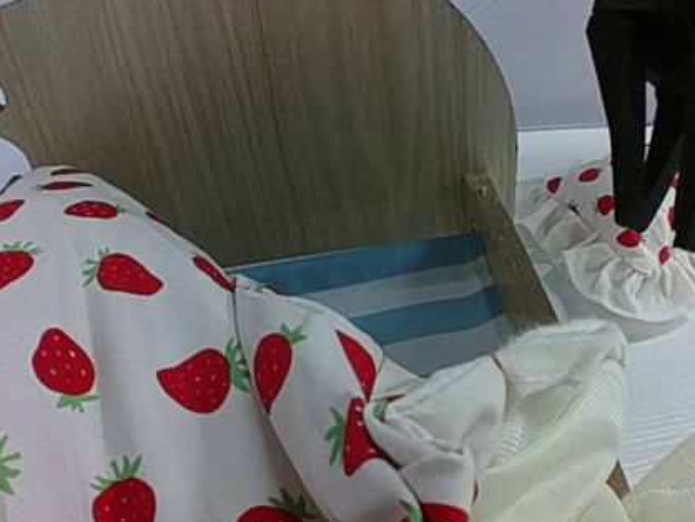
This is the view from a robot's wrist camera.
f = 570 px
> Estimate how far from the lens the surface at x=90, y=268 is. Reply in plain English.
The surface at x=90, y=268 lies at roughly 0.135 metres from the camera.
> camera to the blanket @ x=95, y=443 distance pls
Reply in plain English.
In camera coordinates, the blanket @ x=95, y=443 has a depth of 0.102 metres.
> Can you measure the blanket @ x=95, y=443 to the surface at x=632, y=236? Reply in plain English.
The distance from the blanket @ x=95, y=443 to the surface at x=632, y=236 is 0.365 metres.
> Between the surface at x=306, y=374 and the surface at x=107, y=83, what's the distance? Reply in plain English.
In the real scene, the surface at x=306, y=374 and the surface at x=107, y=83 are separated by 0.208 metres, point to point.
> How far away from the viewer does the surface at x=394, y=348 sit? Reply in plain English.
Along the camera's viewing axis, the surface at x=394, y=348 is 0.253 metres out.
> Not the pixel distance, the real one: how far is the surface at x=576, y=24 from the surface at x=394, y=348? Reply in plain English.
The actual distance between the surface at x=576, y=24 and the surface at x=394, y=348 is close to 0.470 metres.
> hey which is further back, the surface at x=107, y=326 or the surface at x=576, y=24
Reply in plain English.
Of the surface at x=107, y=326 and the surface at x=576, y=24, the one farther from the camera is the surface at x=576, y=24.
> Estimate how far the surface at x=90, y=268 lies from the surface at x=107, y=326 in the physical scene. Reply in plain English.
In the real scene, the surface at x=107, y=326 and the surface at x=90, y=268 are separated by 0.021 metres, point to point.
